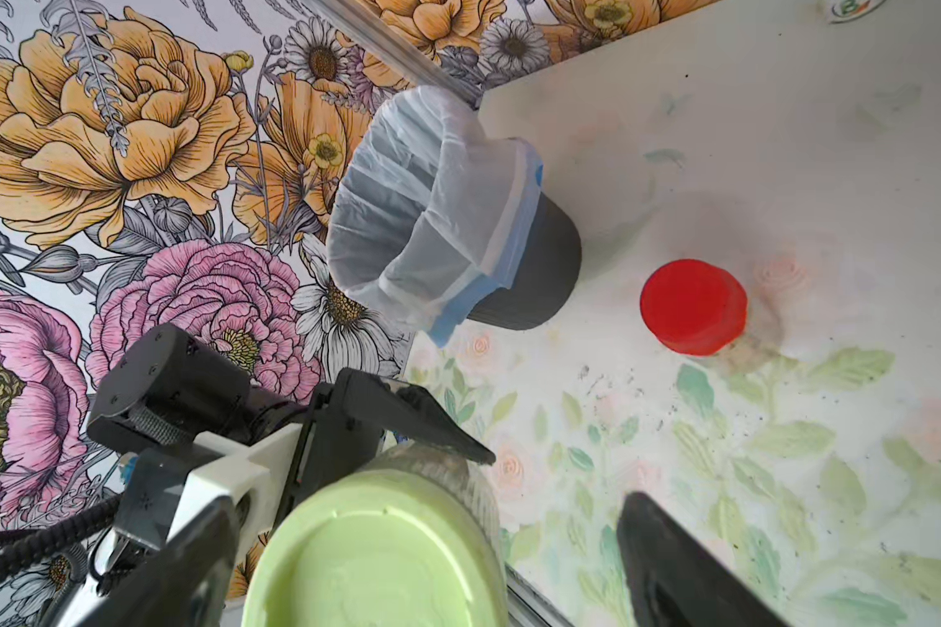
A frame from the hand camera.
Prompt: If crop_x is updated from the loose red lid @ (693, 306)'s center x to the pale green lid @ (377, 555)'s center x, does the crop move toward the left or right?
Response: left

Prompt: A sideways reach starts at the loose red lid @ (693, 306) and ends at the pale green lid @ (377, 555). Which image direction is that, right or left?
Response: left

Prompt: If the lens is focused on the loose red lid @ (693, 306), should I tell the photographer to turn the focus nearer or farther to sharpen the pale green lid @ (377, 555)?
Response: nearer

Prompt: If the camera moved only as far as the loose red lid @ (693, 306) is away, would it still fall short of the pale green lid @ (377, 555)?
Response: no

